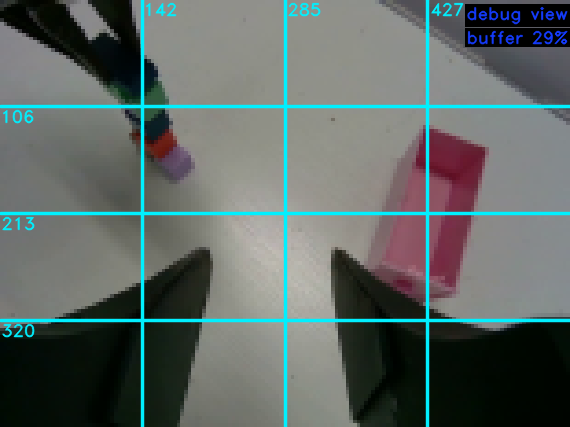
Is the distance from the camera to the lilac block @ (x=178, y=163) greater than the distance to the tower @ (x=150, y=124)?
Yes

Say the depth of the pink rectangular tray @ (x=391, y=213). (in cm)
36.2 cm

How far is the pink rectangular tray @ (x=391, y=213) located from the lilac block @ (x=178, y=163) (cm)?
24.0 cm

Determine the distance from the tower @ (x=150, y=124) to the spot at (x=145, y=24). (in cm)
24.7 cm

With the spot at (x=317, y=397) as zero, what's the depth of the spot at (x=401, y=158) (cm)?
8.8 cm

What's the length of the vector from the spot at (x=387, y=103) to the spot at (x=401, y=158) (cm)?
8.7 cm

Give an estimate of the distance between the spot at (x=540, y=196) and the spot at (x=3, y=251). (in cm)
63.8 cm

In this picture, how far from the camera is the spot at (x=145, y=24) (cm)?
49.2 cm

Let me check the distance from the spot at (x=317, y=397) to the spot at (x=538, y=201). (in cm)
36.0 cm

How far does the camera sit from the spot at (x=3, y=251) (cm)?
37.9 cm

